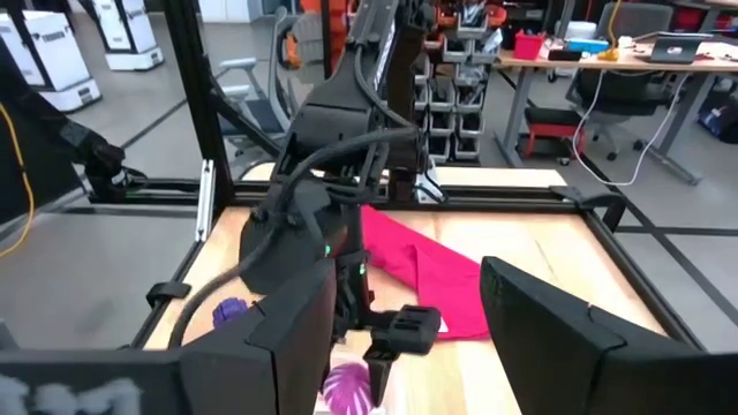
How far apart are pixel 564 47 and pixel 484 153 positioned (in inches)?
33.08

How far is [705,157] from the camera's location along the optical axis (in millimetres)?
2822

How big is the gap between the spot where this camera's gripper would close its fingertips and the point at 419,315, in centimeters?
22.5

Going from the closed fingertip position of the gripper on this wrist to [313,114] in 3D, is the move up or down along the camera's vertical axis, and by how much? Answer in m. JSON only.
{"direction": "up", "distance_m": 0.096}

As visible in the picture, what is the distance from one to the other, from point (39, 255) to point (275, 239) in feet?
7.30

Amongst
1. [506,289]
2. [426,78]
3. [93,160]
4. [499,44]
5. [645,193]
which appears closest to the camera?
[506,289]

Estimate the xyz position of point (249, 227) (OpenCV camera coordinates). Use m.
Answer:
(-0.080, 0.012, 0.247)

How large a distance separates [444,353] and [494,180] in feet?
1.53

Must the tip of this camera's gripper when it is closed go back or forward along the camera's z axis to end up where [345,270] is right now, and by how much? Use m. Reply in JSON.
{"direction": "forward", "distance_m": 0.206}

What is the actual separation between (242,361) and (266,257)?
0.20 m

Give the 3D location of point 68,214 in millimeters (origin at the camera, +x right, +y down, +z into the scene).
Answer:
(-1710, 32, 2086)

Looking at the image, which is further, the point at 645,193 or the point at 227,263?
the point at 645,193

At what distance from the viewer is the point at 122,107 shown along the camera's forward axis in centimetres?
341.6

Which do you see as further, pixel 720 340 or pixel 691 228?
pixel 691 228

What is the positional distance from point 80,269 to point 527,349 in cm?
219.1

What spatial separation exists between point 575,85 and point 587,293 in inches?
105.24

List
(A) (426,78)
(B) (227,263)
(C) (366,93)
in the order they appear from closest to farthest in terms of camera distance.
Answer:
(C) (366,93)
(B) (227,263)
(A) (426,78)

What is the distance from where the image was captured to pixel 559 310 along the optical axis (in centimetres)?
7.0

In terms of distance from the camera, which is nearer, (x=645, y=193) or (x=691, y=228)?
(x=691, y=228)

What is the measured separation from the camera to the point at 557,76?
3994 millimetres

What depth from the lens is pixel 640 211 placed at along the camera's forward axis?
2.22 metres

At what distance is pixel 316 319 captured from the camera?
0.08 m

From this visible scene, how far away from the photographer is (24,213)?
2.02 meters

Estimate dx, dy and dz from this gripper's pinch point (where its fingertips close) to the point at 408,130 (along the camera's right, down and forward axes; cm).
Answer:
(2.1, -8.2, 19.4)

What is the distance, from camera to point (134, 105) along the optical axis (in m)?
3.48

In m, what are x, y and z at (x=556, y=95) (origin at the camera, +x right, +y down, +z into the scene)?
(1.803, -1.108, 3.586)

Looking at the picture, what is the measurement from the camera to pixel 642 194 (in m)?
2.38
